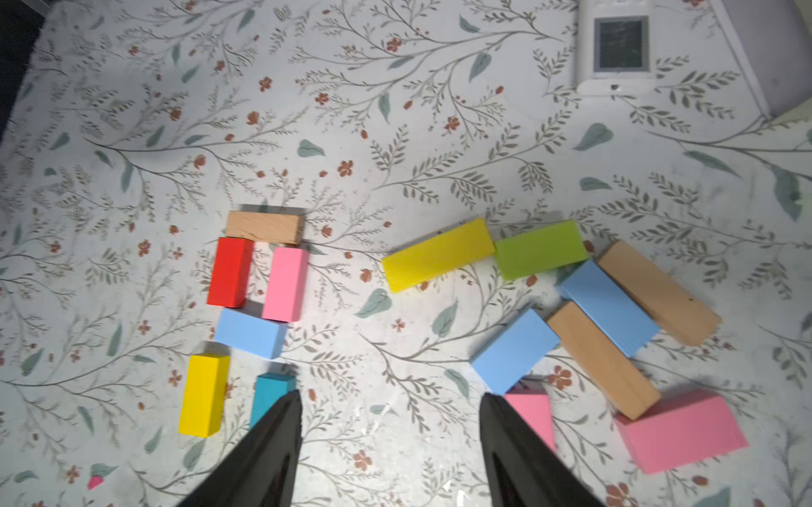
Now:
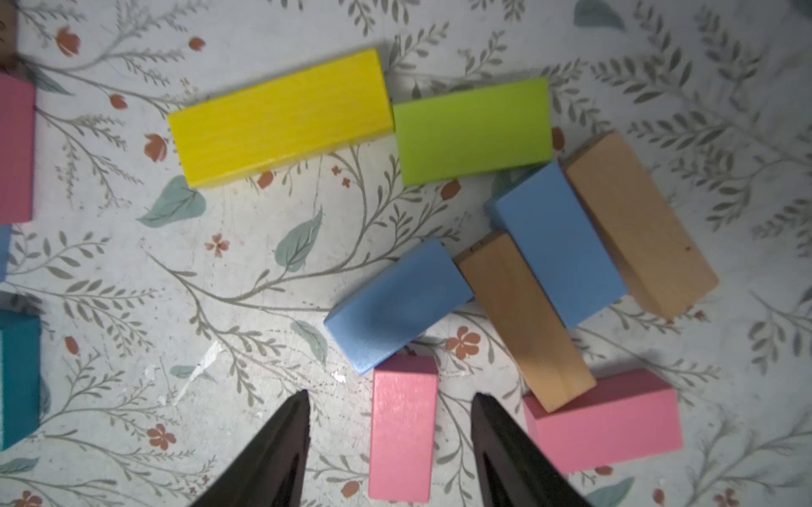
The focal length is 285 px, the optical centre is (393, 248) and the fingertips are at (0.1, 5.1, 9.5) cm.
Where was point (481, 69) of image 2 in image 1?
[535, 217]
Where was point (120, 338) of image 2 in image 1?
[340, 388]
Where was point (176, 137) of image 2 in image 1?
[385, 269]
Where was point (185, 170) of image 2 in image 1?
[385, 285]
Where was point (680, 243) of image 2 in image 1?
[685, 297]
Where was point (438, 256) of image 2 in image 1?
[534, 318]
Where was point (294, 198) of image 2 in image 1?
[441, 294]
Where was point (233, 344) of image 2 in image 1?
[408, 387]
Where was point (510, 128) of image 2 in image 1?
[560, 245]
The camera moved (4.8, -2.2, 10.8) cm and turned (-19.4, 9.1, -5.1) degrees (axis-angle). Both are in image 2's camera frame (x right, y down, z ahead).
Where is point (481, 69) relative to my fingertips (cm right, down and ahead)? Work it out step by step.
Match in image 1: (535, 217)
Lens distortion: small, but non-square pixels can throw off triangulation
Depth ≈ 12.4 cm
Right of the camera ≈ 3.8 cm
Down from the camera ≈ -7.3 cm
Offset = (right, down, depth) - fingertips = (3.8, -7.3, 12.4) - (0.1, 5.1, 9.5) = (3.7, -12.4, 2.9) cm
Between the fingers? no
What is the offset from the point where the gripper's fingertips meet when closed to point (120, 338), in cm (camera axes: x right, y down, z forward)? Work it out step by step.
Match in image 1: (340, 388)
Lens distortion: small
With the camera's turn undone = (340, 388) rotated by (19.4, -9.1, 5.1) degrees = (291, 278)
Parallax in x = 291 - 120 = 171 px
Pixels from centre = 291 - 393 = -102 px
Depth = (focal length × move right - pixels from centre × move ahead) / parallax = (285 × 4.8 - (-102) × 10.8) / 171 = (1368 - (-1101.6)) / 171 = 2469.6 / 171 = 14.4 cm
Right of the camera ≈ -13.9 cm
Down from the camera ≈ 4.3 cm
Offset = (right, down, depth) - fingertips = (-13.9, 4.3, 14.4) - (0.1, 5.1, 9.5) = (-14.0, -0.8, 4.9) cm
Between the fingers? no
